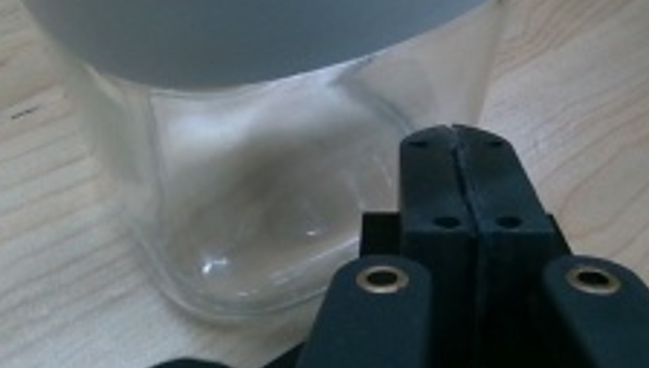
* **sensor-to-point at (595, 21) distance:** 0.192 m
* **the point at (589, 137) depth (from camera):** 0.162 m
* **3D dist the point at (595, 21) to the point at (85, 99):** 0.154 m
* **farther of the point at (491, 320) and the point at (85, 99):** the point at (85, 99)
